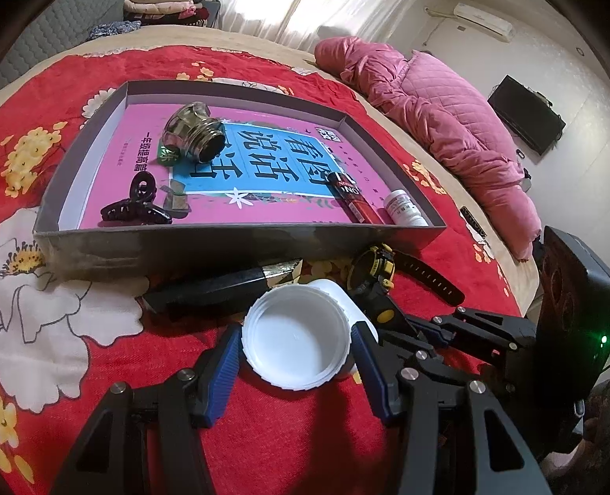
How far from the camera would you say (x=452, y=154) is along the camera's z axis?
622 millimetres

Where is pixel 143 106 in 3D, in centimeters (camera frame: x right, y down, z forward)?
(-17.0, -15.6, 18.4)

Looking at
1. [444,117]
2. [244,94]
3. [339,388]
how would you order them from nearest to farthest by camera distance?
[339,388] < [244,94] < [444,117]

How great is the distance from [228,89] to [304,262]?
8.97 inches

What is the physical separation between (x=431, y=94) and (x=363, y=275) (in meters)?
0.96

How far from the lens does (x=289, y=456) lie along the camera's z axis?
0.249 ft

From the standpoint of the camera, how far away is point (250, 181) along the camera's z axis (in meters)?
0.17

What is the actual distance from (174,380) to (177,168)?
141 millimetres

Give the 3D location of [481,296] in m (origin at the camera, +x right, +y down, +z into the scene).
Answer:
(0.221, 0.056, 0.239)

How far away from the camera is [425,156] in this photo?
60.4cm

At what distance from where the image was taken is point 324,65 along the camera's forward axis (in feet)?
2.83

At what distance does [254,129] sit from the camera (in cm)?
22.9

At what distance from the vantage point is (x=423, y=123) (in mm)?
648

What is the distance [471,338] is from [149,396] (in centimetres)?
18.3

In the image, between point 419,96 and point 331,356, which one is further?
point 419,96

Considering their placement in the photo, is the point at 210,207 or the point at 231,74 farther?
the point at 231,74

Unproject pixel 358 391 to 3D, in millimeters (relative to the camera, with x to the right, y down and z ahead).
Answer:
(30, 77, 112)

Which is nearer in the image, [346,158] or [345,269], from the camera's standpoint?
[345,269]

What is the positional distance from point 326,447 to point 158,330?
0.321 ft

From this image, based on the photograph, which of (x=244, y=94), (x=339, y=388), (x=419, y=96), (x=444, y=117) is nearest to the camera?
(x=339, y=388)

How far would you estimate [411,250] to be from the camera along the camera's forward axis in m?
0.22

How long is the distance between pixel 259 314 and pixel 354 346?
0.05 meters

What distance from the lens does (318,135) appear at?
0.29m
